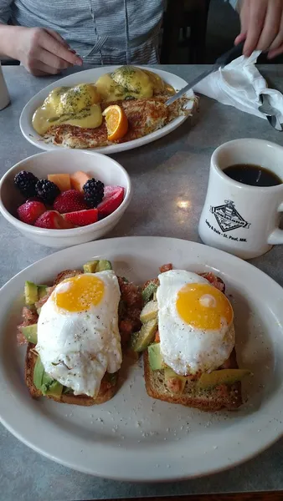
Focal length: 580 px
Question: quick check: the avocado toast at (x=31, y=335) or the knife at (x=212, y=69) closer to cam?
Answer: The avocado toast, it seems.

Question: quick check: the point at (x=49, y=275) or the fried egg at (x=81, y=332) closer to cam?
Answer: The fried egg at (x=81, y=332), it seems.

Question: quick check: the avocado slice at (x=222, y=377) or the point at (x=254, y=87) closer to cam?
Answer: The avocado slice at (x=222, y=377), it seems.

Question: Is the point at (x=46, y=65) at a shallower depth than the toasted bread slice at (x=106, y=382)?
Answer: no

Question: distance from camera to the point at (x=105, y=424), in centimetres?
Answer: It's roughly 49.6 centimetres from the lens.

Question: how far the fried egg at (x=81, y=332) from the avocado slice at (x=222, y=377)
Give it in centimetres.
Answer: I'd say 12.5 centimetres.

